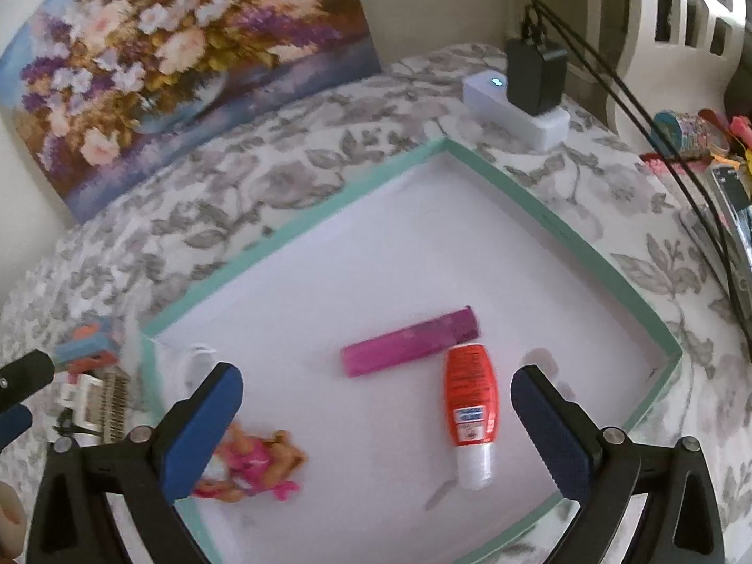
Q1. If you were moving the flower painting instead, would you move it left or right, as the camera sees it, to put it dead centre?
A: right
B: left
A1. A

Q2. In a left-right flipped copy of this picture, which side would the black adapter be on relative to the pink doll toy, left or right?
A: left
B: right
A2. A

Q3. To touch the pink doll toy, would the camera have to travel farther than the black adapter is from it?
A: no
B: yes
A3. A

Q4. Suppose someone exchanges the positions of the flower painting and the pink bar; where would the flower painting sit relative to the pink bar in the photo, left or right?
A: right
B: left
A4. A

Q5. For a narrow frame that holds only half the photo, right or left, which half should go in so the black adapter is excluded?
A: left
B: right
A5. A

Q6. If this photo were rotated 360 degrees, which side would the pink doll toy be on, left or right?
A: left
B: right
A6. A

